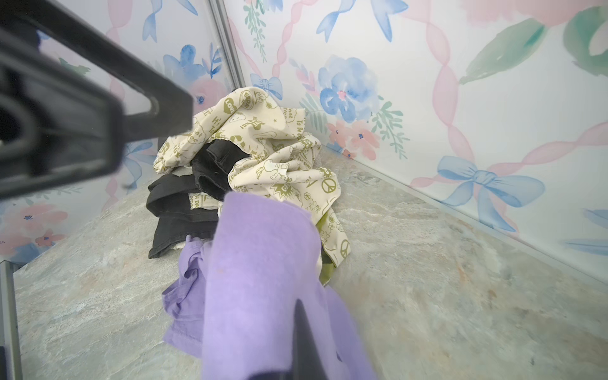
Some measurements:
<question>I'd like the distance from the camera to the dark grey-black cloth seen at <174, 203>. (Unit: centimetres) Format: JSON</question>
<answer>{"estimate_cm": 45.1}</answer>
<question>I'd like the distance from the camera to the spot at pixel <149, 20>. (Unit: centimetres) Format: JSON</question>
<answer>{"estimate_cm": 49.5}</answer>
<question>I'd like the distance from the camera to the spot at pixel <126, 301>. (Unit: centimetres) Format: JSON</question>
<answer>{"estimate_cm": 40.1}</answer>
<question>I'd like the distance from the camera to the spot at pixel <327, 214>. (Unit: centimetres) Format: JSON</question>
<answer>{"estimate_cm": 43.0}</answer>
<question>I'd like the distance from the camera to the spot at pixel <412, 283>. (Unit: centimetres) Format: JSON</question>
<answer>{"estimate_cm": 35.7}</answer>
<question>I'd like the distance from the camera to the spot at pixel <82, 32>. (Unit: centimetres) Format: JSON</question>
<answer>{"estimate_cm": 7.3}</answer>
